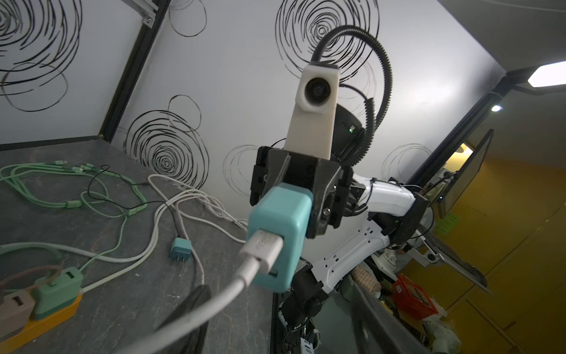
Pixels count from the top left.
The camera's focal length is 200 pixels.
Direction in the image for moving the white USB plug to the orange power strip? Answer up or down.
Down
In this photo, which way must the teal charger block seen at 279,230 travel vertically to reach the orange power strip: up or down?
Down
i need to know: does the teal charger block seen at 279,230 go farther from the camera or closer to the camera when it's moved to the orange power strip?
Farther
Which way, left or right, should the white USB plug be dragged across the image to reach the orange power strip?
Left
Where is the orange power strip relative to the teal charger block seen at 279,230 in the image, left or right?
Left
